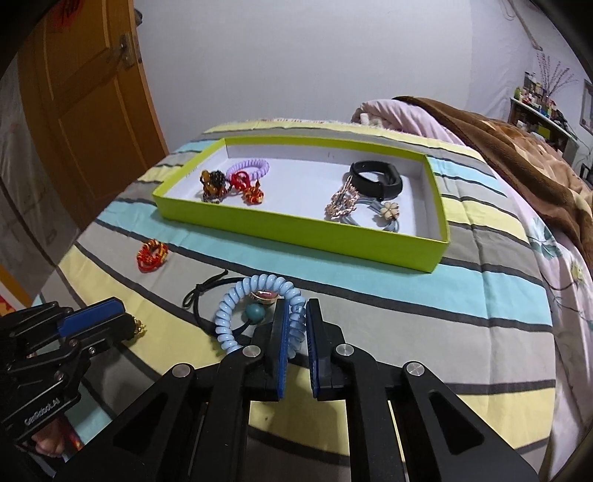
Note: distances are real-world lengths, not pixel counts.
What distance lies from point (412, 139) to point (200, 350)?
16.36 inches

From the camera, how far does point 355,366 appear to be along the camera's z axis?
0.068 metres

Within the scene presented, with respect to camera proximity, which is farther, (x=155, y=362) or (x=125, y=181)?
(x=125, y=181)

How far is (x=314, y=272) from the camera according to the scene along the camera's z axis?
0.538ft

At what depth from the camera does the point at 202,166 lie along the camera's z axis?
10.76 inches

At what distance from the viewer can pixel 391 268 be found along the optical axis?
0.522 ft

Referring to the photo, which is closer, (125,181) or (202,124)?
(125,181)

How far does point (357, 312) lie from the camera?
140mm

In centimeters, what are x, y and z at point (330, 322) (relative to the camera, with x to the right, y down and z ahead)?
(2.2, 4.6, 13.7)

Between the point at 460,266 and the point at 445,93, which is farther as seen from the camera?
the point at 445,93

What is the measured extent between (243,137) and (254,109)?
3.373 ft

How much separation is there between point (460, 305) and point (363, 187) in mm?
141

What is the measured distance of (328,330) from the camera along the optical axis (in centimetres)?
9.1

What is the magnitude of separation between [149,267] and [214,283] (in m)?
0.074

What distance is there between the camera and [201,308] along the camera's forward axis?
0.151m

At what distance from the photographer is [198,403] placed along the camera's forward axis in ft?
0.201

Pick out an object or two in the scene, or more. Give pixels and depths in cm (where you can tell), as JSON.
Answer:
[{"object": "lime green tray", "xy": [297, 237], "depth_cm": 17.3}, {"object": "light blue spiral hair tie", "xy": [256, 308]}, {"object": "flower hair tie", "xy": [389, 213]}, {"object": "wooden door", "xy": [85, 93]}, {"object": "black band", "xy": [374, 182]}, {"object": "purple spiral tie", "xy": [256, 163]}]

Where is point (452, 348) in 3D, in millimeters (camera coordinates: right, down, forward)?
(102, 64, 112)
